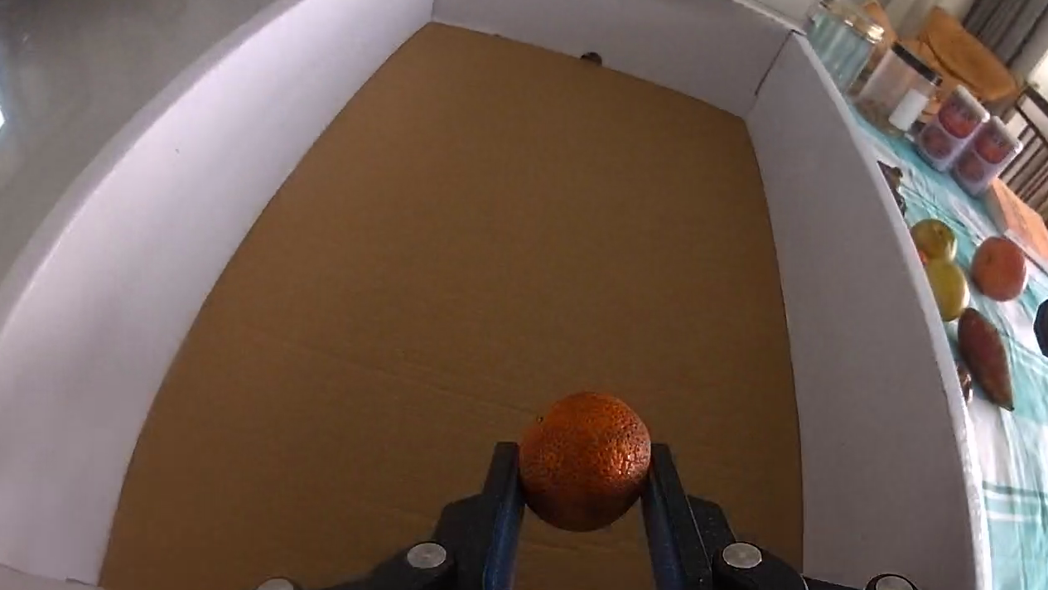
Q: Horizontally speaking, is the large red-orange fruit at [586, 452] between the yellow-green round fruit at [950, 288] and the right edge of the image?
[1] no
[2] yes
A: [1]
Q: If the dark brown wrinkled fruit at [982, 351] and the large red-orange fruit at [586, 452] were slid sideways until both sat on one line of sight from the camera, which would block the view of the other, the large red-orange fruit at [586, 452] or the dark brown wrinkled fruit at [982, 351]?
[1] the dark brown wrinkled fruit
[2] the large red-orange fruit
A: [2]
Q: Suppose a sound pulse were emitted from the camera. Which would it hit sooner, the large red-orange fruit at [586, 452] or the dark brown wrinkled fruit at [982, 351]?
[1] the large red-orange fruit
[2] the dark brown wrinkled fruit
A: [1]
Q: Would the centre of the photo get closer to the yellow-green round fruit at [950, 288] if the yellow-green round fruit at [950, 288] were nudged slightly leftward?
[1] no
[2] yes
A: [2]
Q: Measuring in pixels up from the bottom edge of the photo, is the large red-orange fruit at [586, 452] at a lesser height than the yellow-green round fruit at [950, 288]?
[1] yes
[2] no
A: [1]
Q: Going sideways from the right border of the picture to the large red-orange fruit at [586, 452], would the path cross the dark brown wrinkled fruit at [982, 351]'s horizontal position?
[1] no
[2] yes
A: [2]
